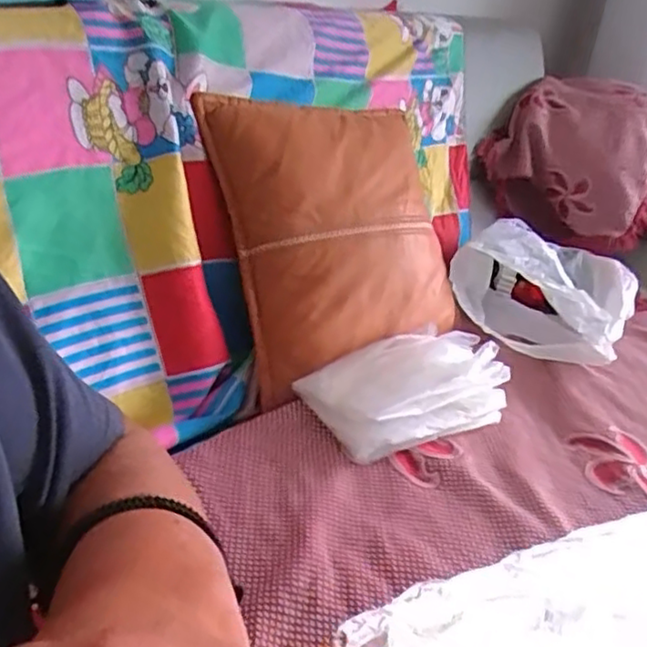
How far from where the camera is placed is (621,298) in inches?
41.30

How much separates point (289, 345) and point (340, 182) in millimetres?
245

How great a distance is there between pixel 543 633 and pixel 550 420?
0.46 m

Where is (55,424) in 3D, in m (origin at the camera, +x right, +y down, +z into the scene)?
(-0.109, 0.041, 0.273)

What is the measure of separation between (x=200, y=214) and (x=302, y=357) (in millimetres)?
216

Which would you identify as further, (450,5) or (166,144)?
(450,5)

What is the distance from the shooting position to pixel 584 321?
3.346 ft

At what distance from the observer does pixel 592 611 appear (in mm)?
520

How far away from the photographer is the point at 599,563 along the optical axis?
0.55m

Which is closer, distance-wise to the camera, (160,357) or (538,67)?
(160,357)

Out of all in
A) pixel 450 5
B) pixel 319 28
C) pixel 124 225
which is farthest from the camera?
pixel 450 5

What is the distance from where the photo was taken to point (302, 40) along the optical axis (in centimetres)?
95.2

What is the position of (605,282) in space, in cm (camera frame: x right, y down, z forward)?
(45.1, -6.6, 107.4)

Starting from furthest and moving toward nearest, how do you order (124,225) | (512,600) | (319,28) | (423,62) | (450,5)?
(450,5), (423,62), (319,28), (124,225), (512,600)

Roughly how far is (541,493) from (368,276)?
340 mm

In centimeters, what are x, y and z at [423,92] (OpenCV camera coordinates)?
(17.0, -39.2, 114.0)

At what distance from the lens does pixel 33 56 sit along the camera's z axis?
0.70m

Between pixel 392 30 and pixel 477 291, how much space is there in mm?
464

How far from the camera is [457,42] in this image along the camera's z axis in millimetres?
1212

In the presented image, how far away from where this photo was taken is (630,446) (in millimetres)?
832

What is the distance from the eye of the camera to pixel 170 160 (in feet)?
2.54

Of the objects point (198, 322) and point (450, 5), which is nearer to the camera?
point (198, 322)

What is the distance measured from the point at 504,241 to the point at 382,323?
0.29 meters
